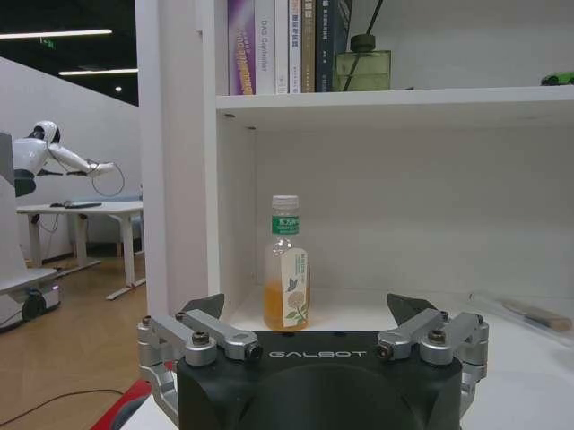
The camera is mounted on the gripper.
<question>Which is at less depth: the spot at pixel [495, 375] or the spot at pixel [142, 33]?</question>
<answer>the spot at pixel [495, 375]</answer>
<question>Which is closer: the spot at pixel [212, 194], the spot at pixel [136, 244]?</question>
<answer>the spot at pixel [212, 194]</answer>
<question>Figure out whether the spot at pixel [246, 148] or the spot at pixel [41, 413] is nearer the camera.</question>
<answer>the spot at pixel [246, 148]</answer>
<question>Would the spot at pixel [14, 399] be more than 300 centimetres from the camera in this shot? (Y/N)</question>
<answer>N</answer>
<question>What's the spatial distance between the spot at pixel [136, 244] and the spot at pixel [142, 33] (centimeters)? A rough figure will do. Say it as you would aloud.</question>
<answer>four hundred seven centimetres</answer>
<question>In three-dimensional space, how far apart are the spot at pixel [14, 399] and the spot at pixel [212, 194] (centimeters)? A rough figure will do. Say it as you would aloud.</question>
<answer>one hundred seventy-six centimetres</answer>
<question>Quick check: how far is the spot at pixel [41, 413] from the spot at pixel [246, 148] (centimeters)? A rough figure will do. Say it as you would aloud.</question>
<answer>one hundred fifty-eight centimetres</answer>
